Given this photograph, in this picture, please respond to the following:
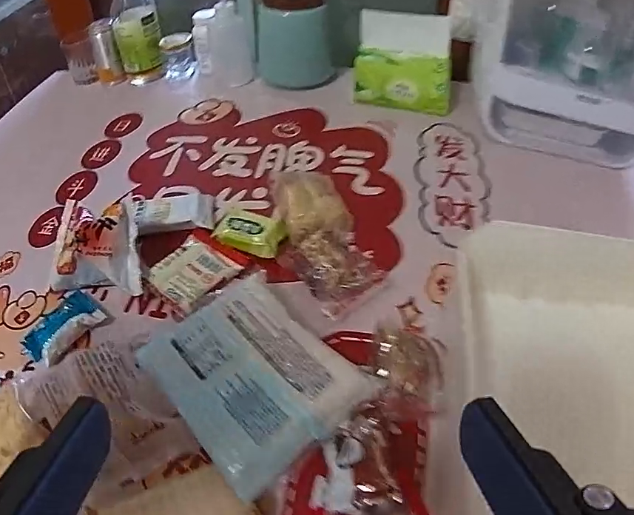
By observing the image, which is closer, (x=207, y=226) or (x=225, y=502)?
(x=225, y=502)

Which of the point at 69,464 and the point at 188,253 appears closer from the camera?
the point at 69,464

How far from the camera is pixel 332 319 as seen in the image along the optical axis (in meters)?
0.375

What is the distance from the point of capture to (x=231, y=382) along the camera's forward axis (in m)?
0.308

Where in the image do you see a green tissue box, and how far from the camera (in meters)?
(402, 75), 0.551 meters

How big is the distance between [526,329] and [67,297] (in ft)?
1.351

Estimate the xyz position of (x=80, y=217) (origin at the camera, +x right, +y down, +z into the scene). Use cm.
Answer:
(-22.0, -3.9, 38.2)

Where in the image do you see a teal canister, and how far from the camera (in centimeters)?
(296, 36), 56.0 centimeters

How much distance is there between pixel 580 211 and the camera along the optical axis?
0.463 m

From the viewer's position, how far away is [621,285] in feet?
1.151

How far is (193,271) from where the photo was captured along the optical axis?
1.279 feet

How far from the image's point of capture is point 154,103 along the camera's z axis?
2.012ft

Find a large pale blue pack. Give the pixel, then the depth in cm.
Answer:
(254, 385), 30.7 cm

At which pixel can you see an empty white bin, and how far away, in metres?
[589, 333], 0.356 metres

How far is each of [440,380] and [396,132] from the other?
0.332 metres

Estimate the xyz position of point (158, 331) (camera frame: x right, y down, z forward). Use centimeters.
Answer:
(-13.4, 6.3, 36.5)

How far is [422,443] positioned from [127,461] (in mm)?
211

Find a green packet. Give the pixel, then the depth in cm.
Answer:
(251,230), 42.0 cm

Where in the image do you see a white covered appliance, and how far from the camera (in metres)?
(573, 58), 0.432 metres

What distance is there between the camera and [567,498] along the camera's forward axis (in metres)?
0.070

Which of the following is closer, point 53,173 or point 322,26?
point 53,173

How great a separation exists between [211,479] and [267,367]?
90mm

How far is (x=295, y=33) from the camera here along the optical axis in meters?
0.557
